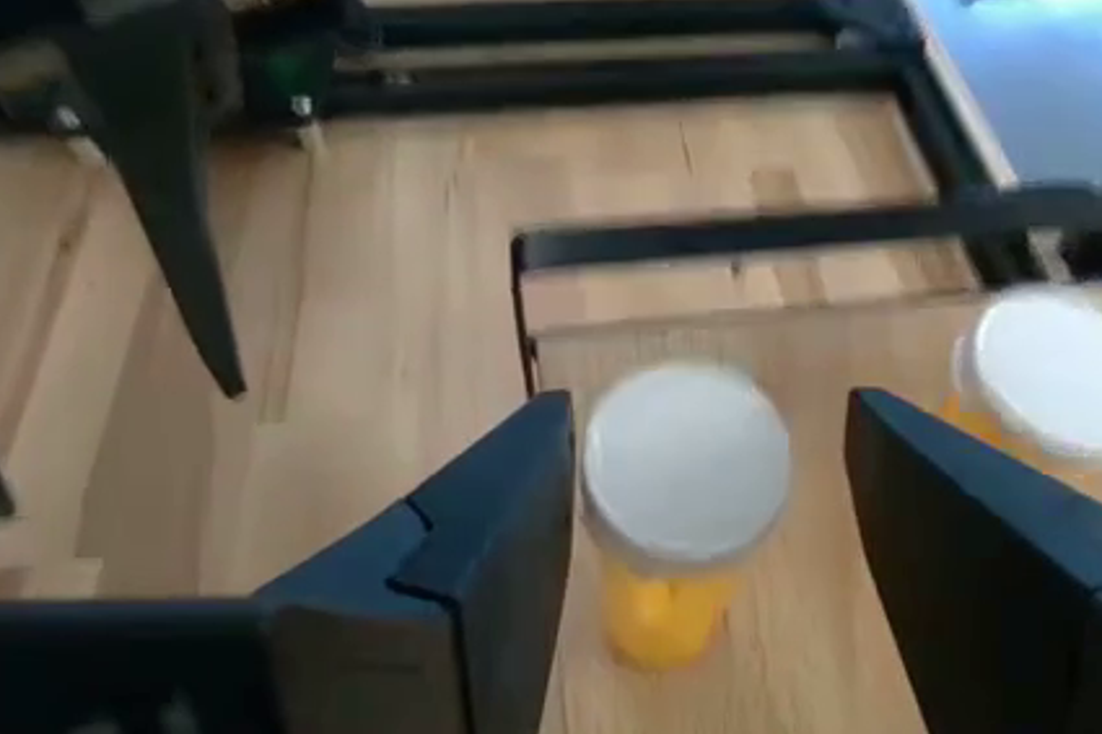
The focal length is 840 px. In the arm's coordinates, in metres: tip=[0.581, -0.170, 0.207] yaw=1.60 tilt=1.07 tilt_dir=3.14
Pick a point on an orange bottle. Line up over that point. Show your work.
Orange bottle: pixel (680, 512)
Going straight down, the gripper lands at: (726, 422)
Error right in the image ≈ -0.006 m
Error up in the image ≈ -0.014 m
Image right, in the arm's axes = (cos(yaw), sin(yaw)) = (cos(1.60), sin(1.60)) = (-0.029, 1.000)
Image up, in the arm's axes = (-sin(yaw), cos(yaw)) = (-1.000, -0.029)
Move = error right * image right + error up * image up = -0.006 * (-0.029, 1.000) + (-0.014) * (-1.000, -0.029) = (0.014, -0.006) m
New position = tip + move = (0.581, -0.170) + (0.014, -0.006) = (0.595, -0.176) m
Distance to move = sqrt(0.014^2 + (-0.006)^2) = 0.015 m
Lined up already (within 0.02 m)? 0.015 < 0.02, so yes
